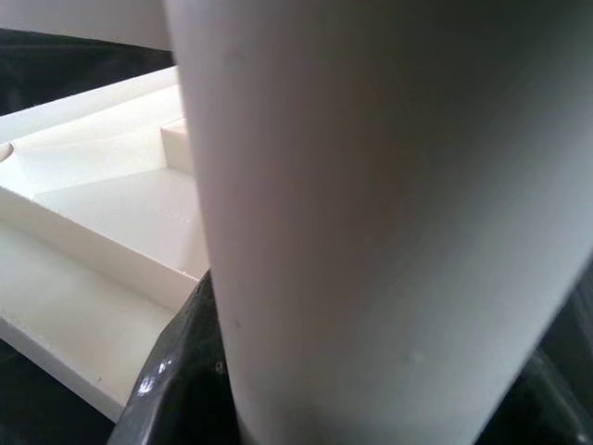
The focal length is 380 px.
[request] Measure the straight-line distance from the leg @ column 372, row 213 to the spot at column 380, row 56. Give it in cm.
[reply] They're about 1.8 cm apart.
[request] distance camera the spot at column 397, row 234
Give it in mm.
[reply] Roughly 47 mm from the viewpoint.
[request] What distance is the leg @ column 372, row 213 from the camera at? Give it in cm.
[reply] The depth is 4.6 cm.
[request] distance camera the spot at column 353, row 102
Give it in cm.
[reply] 4.3 cm or so.
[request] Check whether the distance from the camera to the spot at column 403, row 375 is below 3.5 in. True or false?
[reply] true
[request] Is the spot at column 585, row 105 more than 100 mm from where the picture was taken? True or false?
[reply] false
